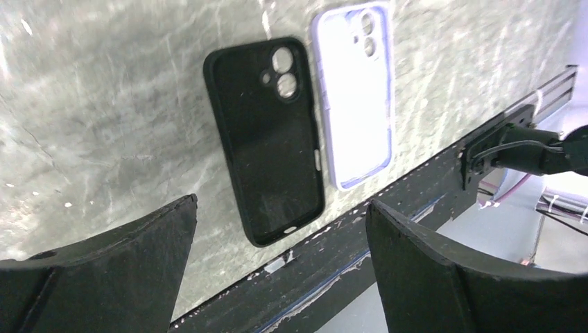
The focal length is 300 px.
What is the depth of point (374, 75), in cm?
26.4
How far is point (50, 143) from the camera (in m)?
0.153
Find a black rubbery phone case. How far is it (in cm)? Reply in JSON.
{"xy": [266, 123], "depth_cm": 21.8}
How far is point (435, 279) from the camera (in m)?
0.076
